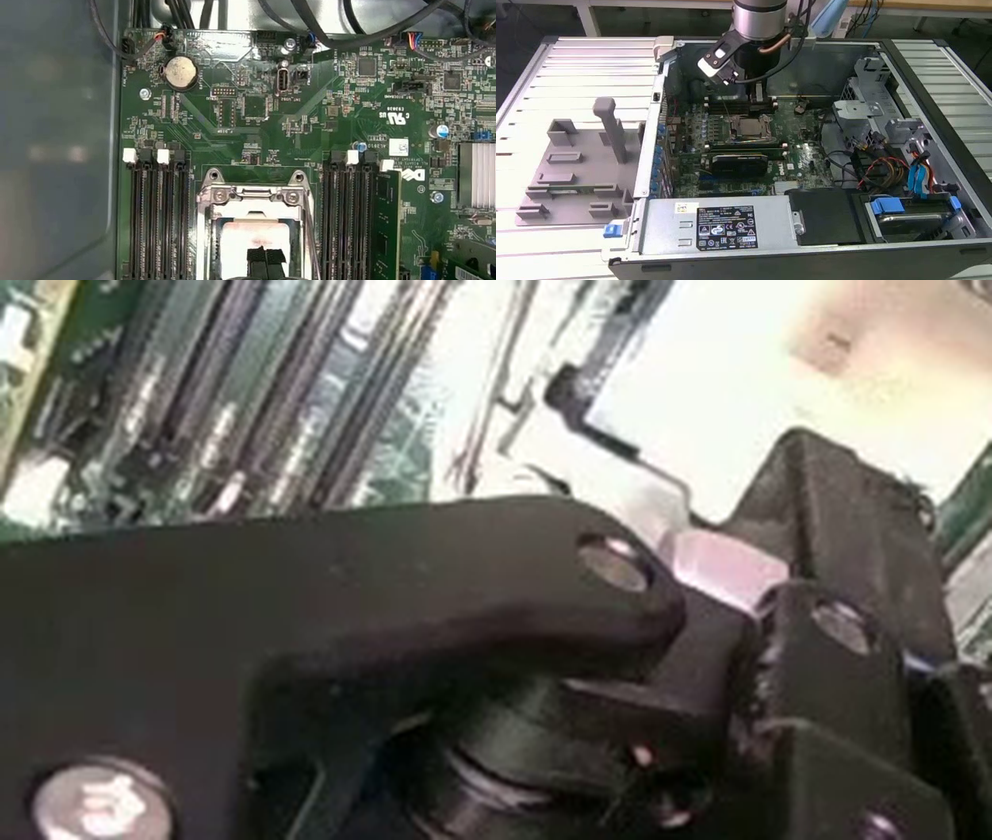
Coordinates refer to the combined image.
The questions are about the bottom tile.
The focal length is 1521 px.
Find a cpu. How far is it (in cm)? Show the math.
Location: (790, 332)
Edges: (676, 285), (958, 483)
Size in pixels = sqrt((958 - 676)**2 + (483 - 285)**2) = 345 px
True size ~ 4.4 cm
Distance = focal length * true size / size in pixels = 1521 * 4.4 / 345 = 19.4 cm
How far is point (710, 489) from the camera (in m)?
0.195
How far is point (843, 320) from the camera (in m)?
0.182
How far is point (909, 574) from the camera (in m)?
0.149
